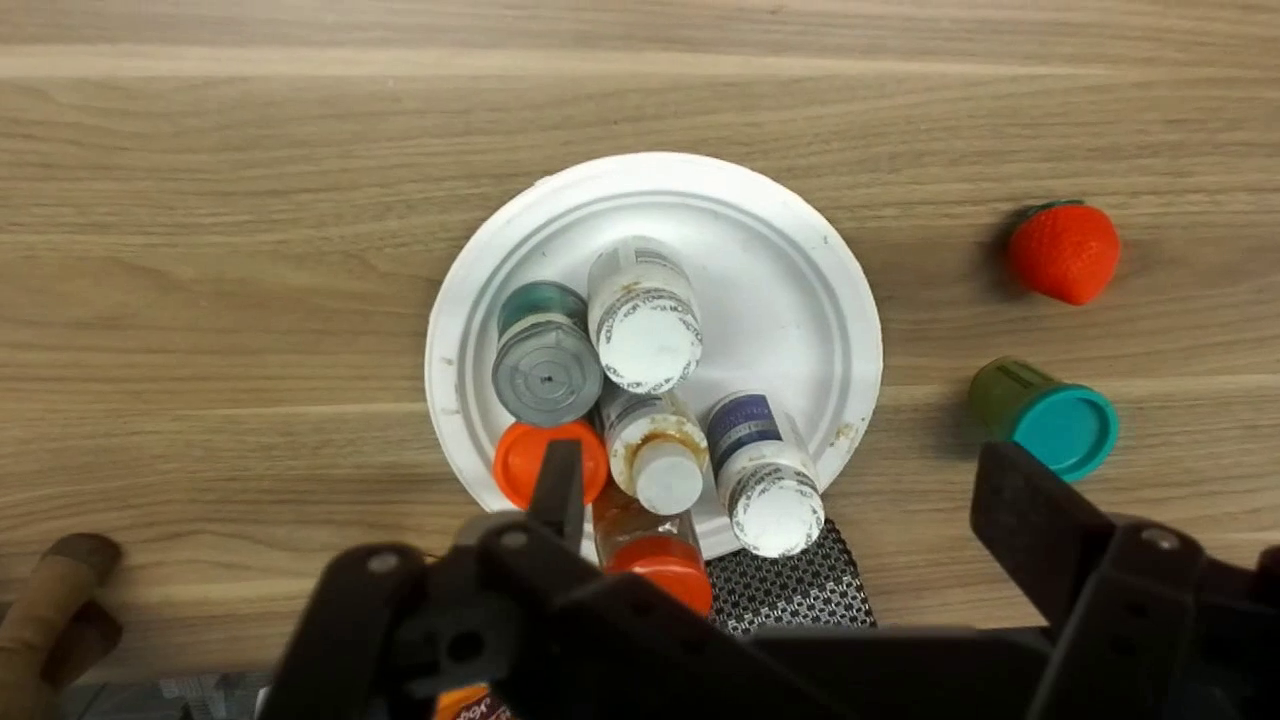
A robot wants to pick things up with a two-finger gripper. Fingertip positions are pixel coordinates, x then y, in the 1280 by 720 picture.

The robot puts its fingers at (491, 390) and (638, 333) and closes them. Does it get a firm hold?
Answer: No

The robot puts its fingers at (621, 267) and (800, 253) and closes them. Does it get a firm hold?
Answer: No

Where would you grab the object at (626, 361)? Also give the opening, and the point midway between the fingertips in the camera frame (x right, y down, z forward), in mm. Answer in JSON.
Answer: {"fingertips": [[572, 335], [714, 302]], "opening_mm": 60, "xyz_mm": [0, -19, 302]}

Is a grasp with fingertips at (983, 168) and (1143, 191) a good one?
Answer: No

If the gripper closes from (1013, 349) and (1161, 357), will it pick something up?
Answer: No

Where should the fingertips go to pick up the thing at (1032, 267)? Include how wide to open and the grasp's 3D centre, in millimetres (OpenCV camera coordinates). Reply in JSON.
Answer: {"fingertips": [[1011, 304], [1085, 178]], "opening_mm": 64, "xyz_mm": [192, -58, 349]}

